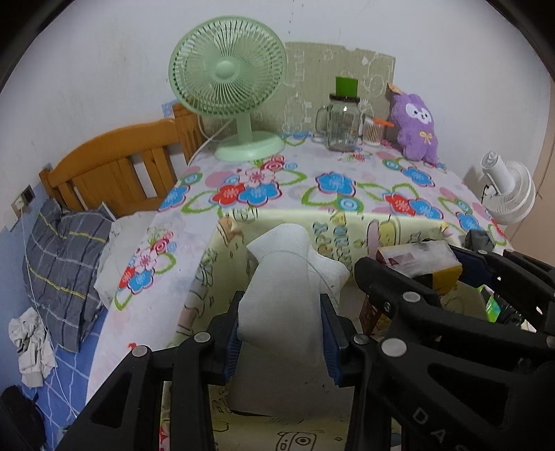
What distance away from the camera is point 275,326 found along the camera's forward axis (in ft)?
0.302

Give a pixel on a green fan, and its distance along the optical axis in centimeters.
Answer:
(229, 83), 28.8 centimeters

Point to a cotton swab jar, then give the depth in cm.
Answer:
(373, 132), 48.3 cm

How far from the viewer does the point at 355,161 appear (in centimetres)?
43.9

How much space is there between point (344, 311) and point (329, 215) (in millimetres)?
92

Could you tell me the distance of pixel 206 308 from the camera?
0.405ft

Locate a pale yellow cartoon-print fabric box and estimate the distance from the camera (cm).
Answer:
(350, 239), 16.6 cm

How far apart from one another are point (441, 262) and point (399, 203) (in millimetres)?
279

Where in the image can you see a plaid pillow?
[59, 271]

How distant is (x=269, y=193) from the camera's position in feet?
1.160

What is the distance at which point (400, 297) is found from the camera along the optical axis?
0.070 metres

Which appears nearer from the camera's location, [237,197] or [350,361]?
[350,361]

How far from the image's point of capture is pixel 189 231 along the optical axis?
0.299m

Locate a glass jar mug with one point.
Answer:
(342, 123)

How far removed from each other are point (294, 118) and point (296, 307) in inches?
23.21

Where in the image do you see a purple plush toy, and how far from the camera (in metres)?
(415,127), 0.419 metres

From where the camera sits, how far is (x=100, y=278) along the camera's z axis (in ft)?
1.138

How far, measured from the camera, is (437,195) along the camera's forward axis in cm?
34.7

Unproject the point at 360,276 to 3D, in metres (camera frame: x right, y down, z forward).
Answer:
(0.043, 0.018, 0.107)

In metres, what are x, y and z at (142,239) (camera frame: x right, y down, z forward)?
(-0.217, -0.004, 0.289)

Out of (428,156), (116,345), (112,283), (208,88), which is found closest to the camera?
(116,345)
